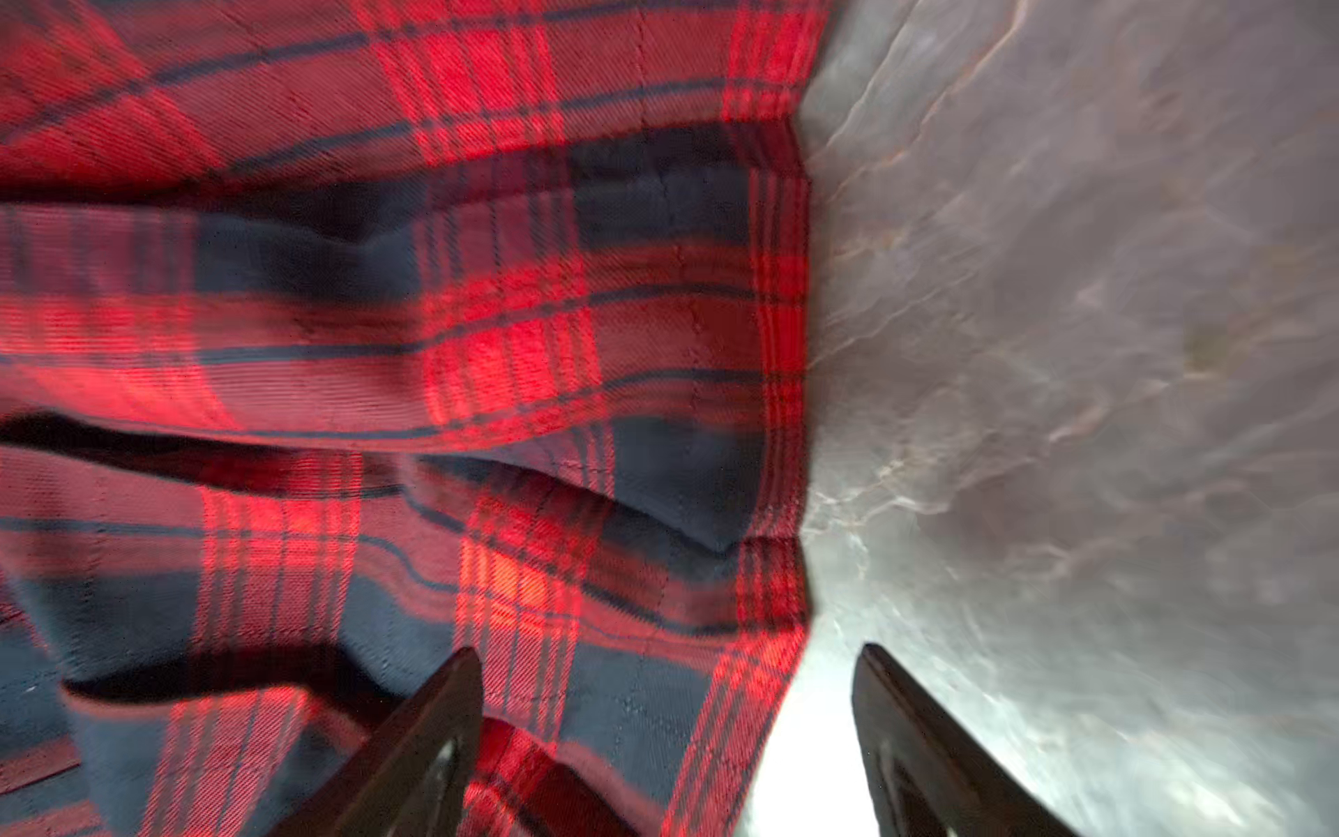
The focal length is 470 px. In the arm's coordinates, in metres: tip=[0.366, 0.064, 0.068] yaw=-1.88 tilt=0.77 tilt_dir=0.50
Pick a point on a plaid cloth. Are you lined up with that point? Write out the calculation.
Plaid cloth: pixel (406, 271)
Going straight down, the gripper lands at: (751, 602)
Offset right in the picture ≈ -0.064 m
Offset up in the picture ≈ 0.083 m
Picture right, in the arm's axes = (cos(yaw), sin(yaw)) = (cos(-1.88), sin(-1.88)) = (-0.304, -0.953)
Picture up, in the arm's axes = (-sin(yaw), cos(yaw)) = (0.953, -0.304)
Move = offset right × picture right + offset up × picture up = -0.064 × (-0.304, -0.953) + 0.083 × (0.953, -0.304) = (0.099, 0.036) m
New position = tip + move = (0.366, 0.064) + (0.099, 0.036) = (0.465, 0.100) m
Length of the move = √(0.099² + 0.036²) = 0.105 m
Lined up (within 0.02 m)? 0.105 ≥ 0.02, so no
